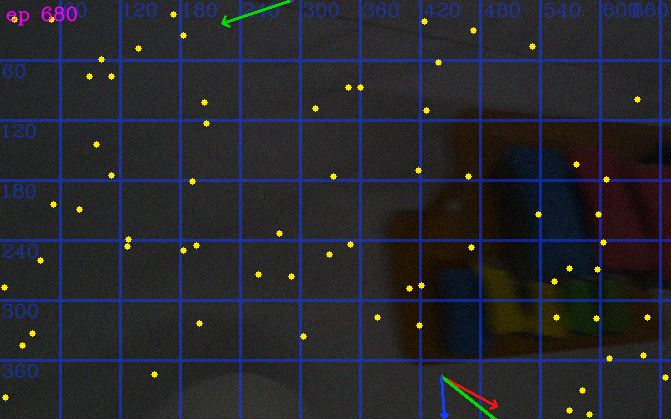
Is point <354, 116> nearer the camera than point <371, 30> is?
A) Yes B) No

A

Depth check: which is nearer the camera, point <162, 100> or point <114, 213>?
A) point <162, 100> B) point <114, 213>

B

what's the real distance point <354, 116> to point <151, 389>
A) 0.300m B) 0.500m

A

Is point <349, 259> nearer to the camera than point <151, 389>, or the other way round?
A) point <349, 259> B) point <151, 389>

B

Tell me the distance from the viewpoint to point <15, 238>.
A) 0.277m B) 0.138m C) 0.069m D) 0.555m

A

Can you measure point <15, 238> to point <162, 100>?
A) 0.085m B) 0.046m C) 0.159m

C

